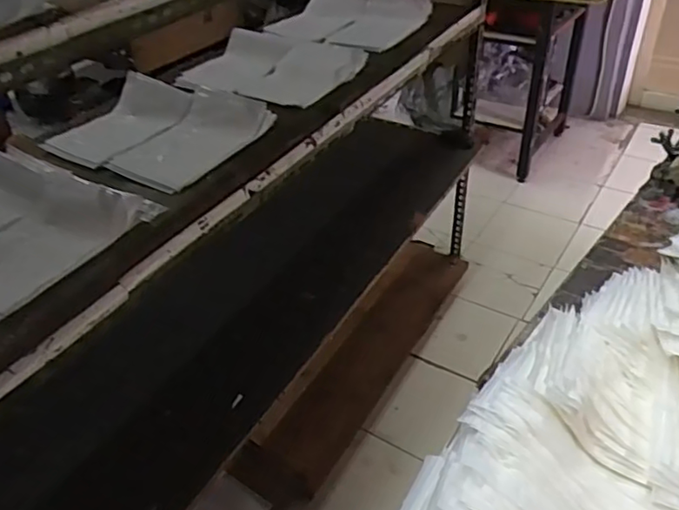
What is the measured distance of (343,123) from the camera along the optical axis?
122.0cm

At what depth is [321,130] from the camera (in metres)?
1.159

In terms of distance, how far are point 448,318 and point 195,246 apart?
1.166 meters

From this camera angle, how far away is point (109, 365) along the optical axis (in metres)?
0.939

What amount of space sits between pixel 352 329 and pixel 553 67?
1656mm

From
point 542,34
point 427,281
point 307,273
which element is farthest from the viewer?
point 542,34

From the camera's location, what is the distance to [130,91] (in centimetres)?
129.6

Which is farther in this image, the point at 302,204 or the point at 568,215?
the point at 568,215

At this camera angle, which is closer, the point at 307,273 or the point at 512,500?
the point at 512,500

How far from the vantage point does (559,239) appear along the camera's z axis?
226.7 cm

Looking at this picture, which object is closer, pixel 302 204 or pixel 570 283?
pixel 570 283

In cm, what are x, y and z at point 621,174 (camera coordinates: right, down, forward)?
(118.6, -33.9, 256.9)

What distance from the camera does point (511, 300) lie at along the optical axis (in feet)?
6.527

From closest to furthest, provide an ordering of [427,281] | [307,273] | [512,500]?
1. [512,500]
2. [307,273]
3. [427,281]

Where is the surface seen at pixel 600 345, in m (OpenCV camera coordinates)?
(0.292, 0.101, 0.682)

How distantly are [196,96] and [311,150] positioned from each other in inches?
12.20

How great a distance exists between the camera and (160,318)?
96.6cm

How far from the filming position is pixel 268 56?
1.507 metres

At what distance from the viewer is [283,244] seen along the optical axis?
1236mm

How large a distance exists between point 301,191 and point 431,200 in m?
0.578

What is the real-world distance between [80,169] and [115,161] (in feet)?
0.290

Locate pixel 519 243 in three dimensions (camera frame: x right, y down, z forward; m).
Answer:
(0.669, -0.044, 2.270)

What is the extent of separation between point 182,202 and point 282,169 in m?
0.185
